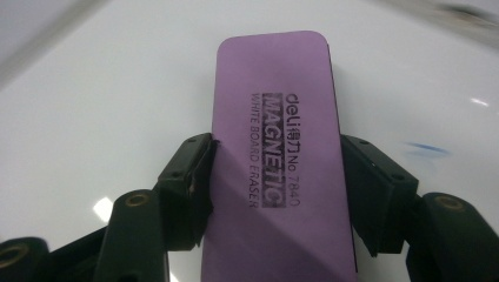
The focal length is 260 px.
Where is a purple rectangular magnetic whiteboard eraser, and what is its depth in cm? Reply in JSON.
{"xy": [278, 237], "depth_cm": 7.7}
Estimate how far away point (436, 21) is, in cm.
14.3
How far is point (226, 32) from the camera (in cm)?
16.0
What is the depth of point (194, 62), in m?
0.15
